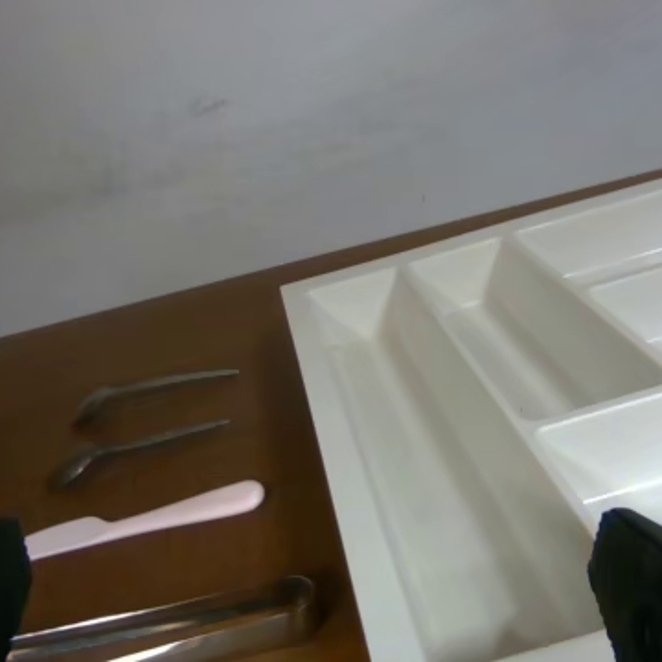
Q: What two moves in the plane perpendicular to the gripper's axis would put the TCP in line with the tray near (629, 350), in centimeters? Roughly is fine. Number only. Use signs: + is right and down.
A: (16, 7)
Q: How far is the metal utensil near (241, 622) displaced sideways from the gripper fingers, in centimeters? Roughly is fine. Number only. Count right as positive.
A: -3
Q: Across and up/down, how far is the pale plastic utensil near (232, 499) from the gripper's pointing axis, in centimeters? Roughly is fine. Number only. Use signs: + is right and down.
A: (-5, 16)
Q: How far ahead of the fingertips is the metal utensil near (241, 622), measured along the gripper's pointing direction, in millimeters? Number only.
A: 115
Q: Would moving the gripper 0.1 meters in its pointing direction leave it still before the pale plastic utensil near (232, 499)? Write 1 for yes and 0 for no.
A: 1
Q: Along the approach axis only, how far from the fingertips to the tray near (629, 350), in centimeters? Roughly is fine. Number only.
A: 20
